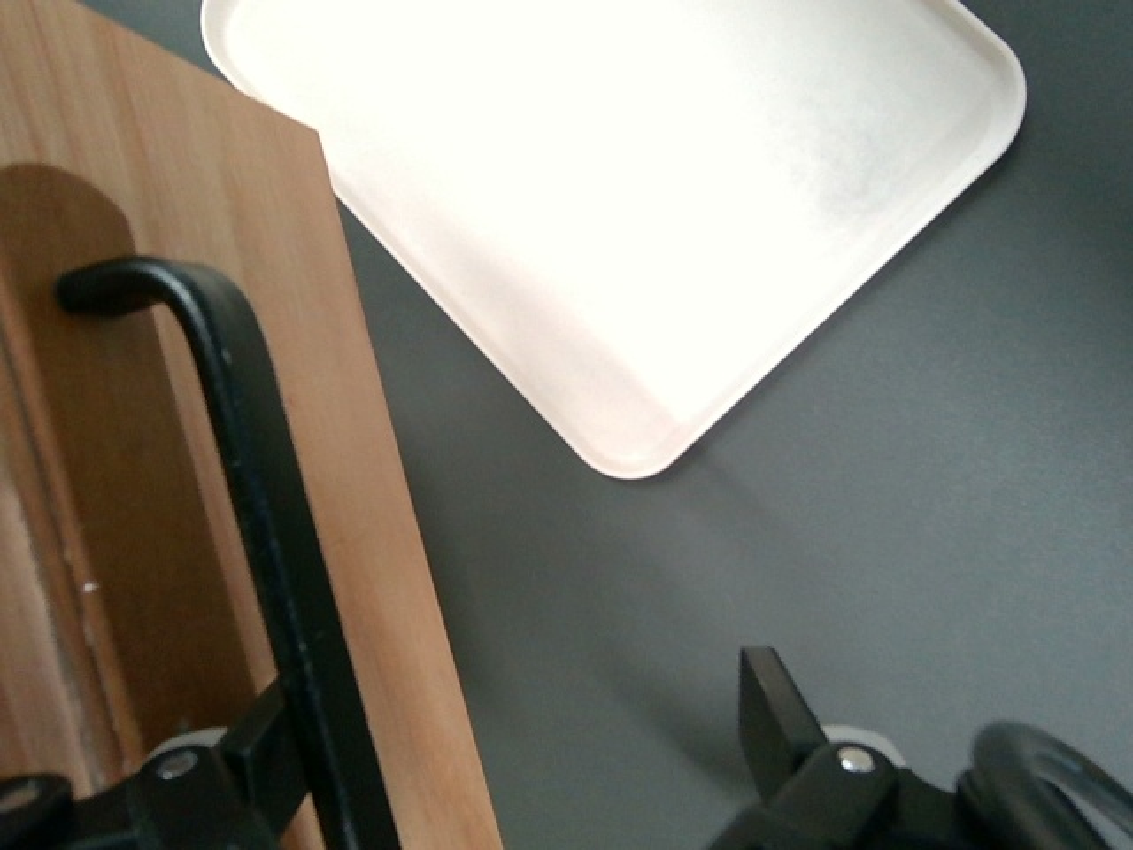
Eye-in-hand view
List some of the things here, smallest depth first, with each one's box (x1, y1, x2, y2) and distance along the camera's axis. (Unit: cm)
wooden cabinet: [0, 0, 499, 848]; 12.9 cm
white tray: [202, 0, 1025, 478]; 35.7 cm

